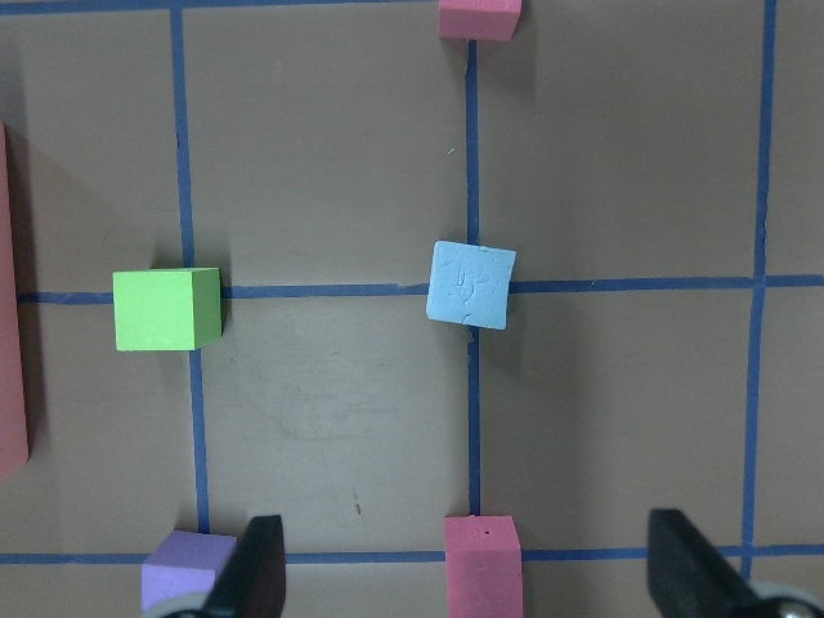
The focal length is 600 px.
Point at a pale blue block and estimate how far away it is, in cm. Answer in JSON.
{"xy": [470, 277], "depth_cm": 44.5}
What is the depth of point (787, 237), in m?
0.497
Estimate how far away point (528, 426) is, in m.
0.517
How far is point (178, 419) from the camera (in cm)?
52.1
